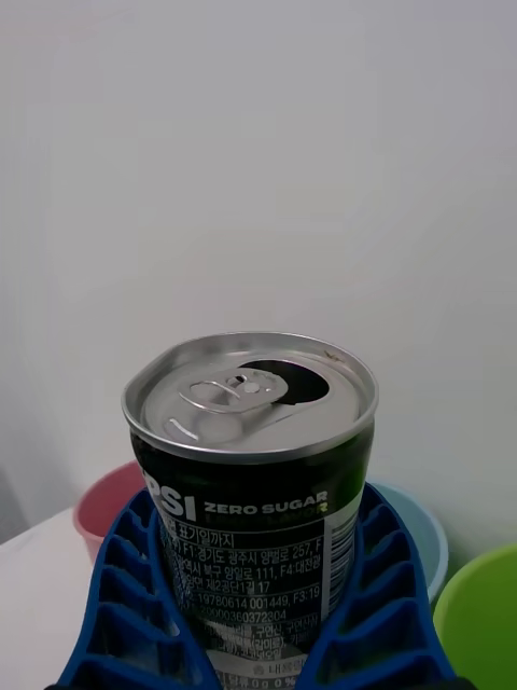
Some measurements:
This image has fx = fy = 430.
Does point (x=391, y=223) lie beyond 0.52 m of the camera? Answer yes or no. no
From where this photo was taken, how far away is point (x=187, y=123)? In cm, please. 36.3
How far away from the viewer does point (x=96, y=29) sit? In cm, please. 40.1
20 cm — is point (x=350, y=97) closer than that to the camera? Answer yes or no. no
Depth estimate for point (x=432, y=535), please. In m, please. 0.278
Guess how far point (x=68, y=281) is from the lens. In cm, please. 57.9
